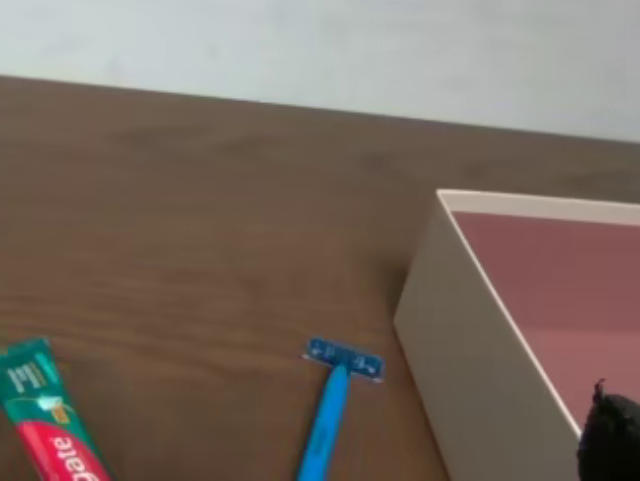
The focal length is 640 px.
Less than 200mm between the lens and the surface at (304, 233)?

No

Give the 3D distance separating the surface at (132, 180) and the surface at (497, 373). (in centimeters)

29.6

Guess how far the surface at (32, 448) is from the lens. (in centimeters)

24.8

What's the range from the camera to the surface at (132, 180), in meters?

0.450

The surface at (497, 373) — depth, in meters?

0.255

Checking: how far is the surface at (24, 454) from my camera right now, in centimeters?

26.0

